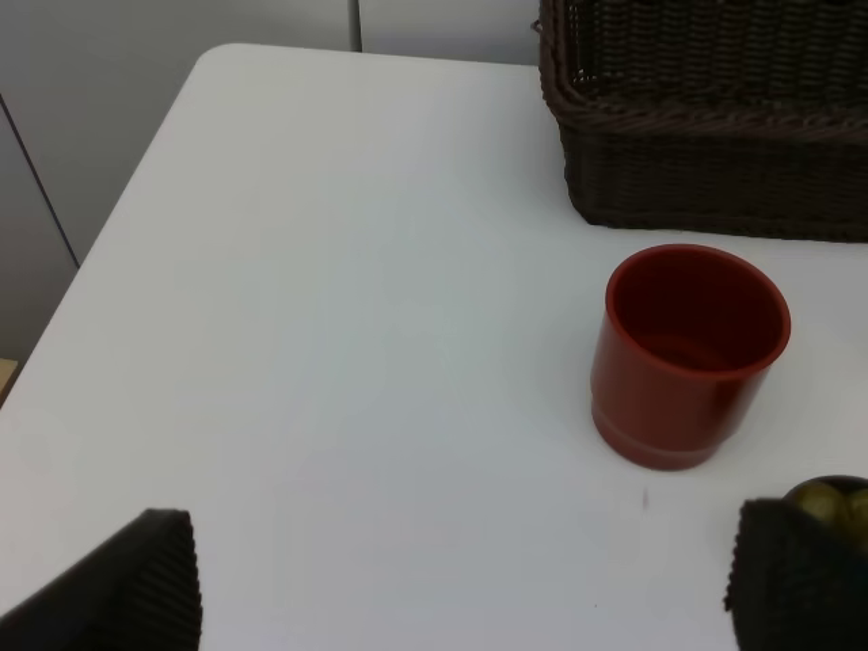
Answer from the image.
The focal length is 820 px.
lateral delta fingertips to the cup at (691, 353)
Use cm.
right 13.0 cm
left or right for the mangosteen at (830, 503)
right
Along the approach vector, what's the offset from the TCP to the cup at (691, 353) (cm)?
around 29.2 cm
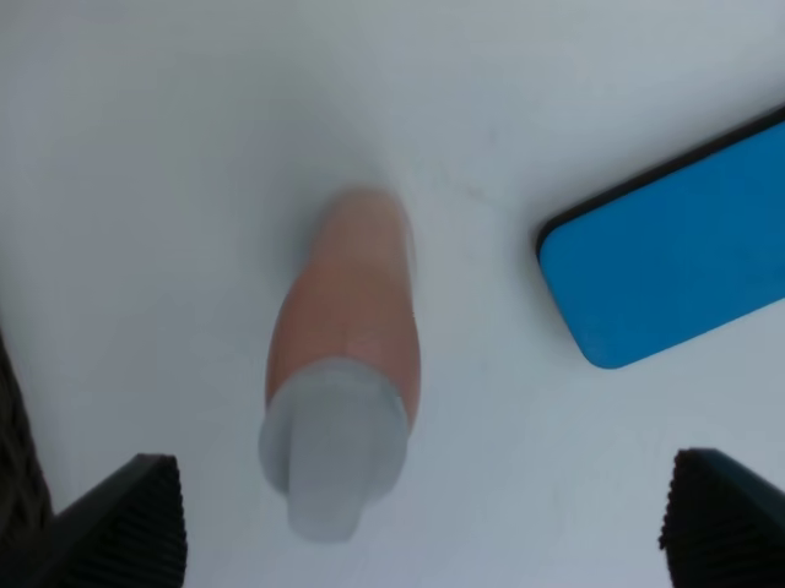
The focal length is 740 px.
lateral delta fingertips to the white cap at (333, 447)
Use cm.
left 1.5 cm
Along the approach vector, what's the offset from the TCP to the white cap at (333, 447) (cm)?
around 1.1 cm
